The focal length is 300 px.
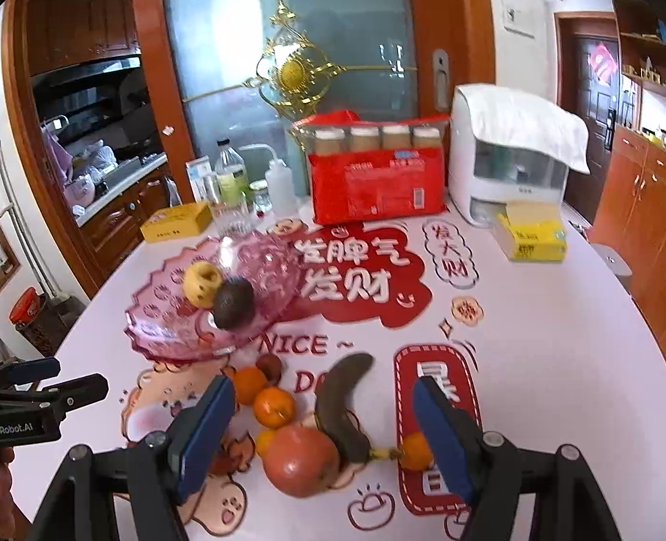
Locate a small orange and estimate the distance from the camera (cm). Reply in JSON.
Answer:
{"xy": [416, 449], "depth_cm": 21.7}

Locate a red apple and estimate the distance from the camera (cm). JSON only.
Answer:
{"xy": [301, 461], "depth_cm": 19.6}

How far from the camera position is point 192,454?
0.063 m

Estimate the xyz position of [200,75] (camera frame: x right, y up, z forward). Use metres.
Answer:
(-0.334, 0.522, 0.587)

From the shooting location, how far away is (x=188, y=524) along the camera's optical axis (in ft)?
0.598

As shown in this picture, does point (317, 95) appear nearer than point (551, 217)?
No

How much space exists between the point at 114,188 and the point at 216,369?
5.019 feet

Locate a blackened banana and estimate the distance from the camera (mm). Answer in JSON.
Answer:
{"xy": [331, 407], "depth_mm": 268}

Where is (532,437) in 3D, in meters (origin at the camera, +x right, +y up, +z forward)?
(0.224, -0.176, 0.228)

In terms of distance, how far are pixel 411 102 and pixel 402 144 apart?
188 mm

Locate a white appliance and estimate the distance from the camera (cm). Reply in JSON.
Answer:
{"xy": [481, 173], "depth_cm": 49.2}

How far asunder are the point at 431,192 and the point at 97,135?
7.457 ft

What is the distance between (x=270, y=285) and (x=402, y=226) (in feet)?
0.984

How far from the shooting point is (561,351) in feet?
1.010

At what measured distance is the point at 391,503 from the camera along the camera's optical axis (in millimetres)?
204

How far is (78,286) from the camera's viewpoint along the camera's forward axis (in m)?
1.040

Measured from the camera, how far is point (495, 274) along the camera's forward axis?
0.447m

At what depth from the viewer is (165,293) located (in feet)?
1.376

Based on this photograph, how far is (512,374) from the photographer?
0.298 metres

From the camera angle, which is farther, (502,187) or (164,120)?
(164,120)

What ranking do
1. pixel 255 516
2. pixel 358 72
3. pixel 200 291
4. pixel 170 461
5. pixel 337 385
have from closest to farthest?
pixel 170 461 < pixel 255 516 < pixel 337 385 < pixel 200 291 < pixel 358 72
